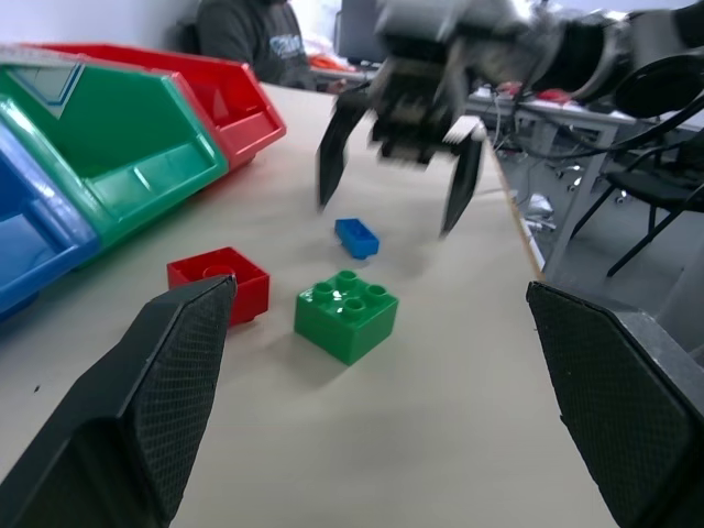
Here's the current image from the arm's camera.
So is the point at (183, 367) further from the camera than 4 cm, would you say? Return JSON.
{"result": true}
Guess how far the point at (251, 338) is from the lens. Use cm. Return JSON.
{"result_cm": 18.8}
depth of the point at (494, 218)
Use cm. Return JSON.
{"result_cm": 34.6}
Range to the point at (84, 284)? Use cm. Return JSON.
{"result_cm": 20.3}
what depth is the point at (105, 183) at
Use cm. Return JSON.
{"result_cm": 19.8}
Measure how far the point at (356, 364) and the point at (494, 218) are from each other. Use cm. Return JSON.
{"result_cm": 21.3}
